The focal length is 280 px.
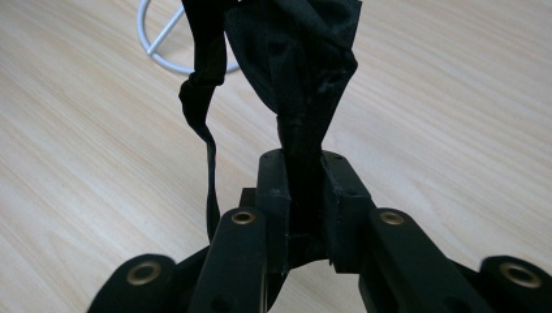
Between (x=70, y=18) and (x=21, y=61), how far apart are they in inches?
2.36

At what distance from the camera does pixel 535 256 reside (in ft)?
0.636

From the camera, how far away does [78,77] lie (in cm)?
25.1

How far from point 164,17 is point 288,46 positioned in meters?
0.238

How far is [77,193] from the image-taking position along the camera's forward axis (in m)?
0.218

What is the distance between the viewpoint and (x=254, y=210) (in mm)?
75

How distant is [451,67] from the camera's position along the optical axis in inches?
9.45

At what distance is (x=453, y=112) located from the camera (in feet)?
0.746

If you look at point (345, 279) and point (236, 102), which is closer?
point (345, 279)

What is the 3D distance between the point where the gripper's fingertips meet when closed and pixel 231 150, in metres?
0.120

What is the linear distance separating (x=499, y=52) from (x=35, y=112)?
0.404 metres

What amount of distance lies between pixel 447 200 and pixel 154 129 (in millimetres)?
235

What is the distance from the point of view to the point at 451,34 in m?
0.250

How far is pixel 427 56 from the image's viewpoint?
244 millimetres

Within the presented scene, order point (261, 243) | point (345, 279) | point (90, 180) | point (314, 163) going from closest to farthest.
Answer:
1. point (261, 243)
2. point (314, 163)
3. point (345, 279)
4. point (90, 180)

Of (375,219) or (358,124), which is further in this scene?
(358,124)

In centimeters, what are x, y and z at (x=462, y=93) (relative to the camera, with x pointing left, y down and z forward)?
(-15.5, -5.2, 23.2)

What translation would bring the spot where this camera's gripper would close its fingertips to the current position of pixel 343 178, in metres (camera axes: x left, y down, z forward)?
(-0.011, 0.000, -0.030)

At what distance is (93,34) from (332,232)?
298mm

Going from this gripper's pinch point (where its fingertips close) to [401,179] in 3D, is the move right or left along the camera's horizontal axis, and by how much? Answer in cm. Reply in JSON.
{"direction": "right", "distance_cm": 8.7}

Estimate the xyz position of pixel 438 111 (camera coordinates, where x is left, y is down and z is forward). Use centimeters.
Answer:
(-13.2, -3.6, 22.8)

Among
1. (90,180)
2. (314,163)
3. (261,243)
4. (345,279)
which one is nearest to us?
(261,243)

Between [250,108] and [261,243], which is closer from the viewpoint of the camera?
[261,243]

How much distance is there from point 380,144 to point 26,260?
277mm

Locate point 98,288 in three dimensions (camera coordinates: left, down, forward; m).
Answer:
(0.124, 0.093, 0.197)

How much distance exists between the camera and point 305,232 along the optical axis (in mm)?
93

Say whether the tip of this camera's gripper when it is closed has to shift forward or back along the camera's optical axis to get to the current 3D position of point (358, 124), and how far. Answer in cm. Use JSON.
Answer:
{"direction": "forward", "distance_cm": 11.5}
